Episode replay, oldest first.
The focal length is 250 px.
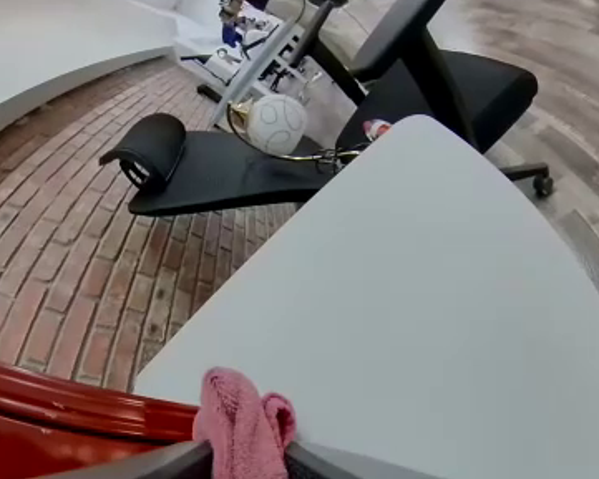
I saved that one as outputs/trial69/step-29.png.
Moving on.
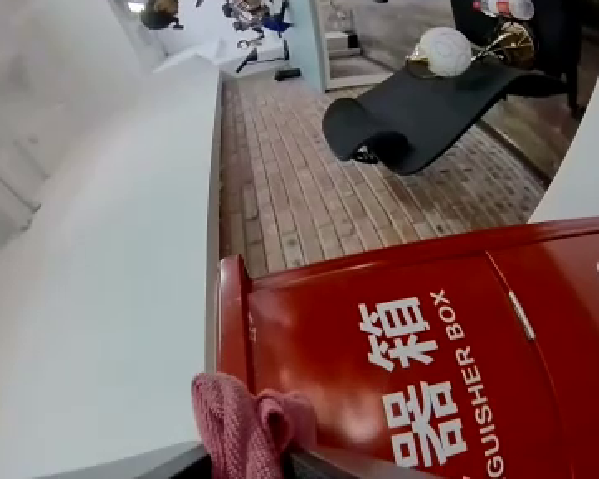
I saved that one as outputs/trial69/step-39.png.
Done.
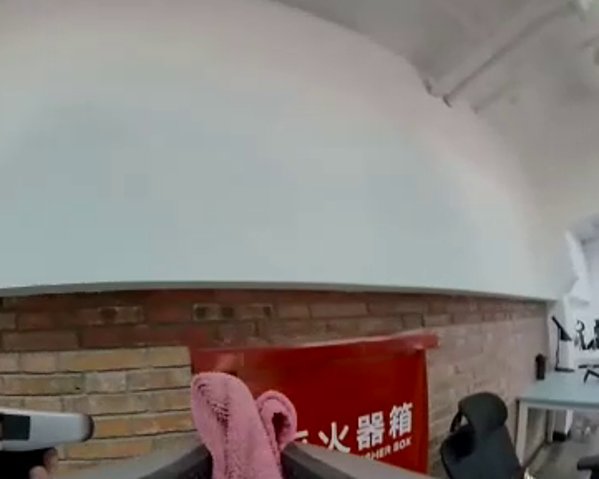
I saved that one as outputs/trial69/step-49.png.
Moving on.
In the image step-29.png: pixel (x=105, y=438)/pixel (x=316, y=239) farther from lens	Pixel (x=316, y=239).
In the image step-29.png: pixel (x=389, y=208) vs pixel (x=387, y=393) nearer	Pixel (x=387, y=393).
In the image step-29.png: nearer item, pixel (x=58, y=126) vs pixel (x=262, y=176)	Pixel (x=262, y=176).
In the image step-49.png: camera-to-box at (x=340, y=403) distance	25.4 centimeters.
